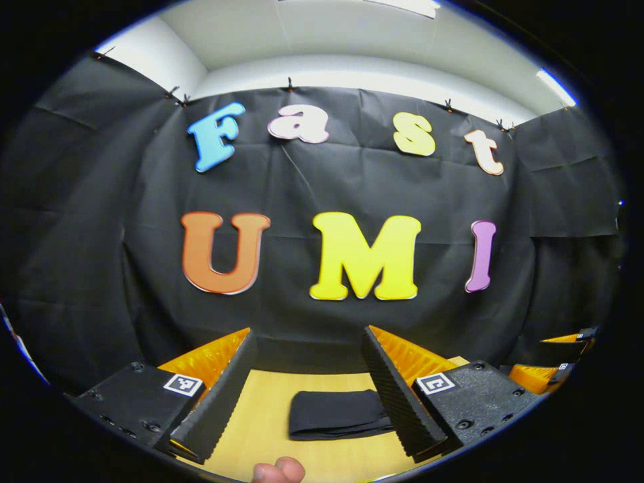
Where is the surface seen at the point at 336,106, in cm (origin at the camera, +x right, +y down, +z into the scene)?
(6.5, -61.3, 70.4)

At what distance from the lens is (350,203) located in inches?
26.12

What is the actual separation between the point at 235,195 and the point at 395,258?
56.4 cm

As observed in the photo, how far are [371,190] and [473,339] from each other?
0.74 metres

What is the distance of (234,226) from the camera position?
0.64 meters

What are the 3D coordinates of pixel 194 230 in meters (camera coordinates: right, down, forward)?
(-0.421, -0.044, 0.624)

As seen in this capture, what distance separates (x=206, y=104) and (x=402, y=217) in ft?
3.22

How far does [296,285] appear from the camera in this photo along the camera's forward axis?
63.1 centimetres

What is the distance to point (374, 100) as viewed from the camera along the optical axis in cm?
70.7

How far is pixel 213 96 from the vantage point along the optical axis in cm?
67.0

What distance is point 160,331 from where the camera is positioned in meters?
0.57

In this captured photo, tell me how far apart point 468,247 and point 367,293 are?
0.41 meters

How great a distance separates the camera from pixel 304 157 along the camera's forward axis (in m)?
0.67

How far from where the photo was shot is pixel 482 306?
598mm
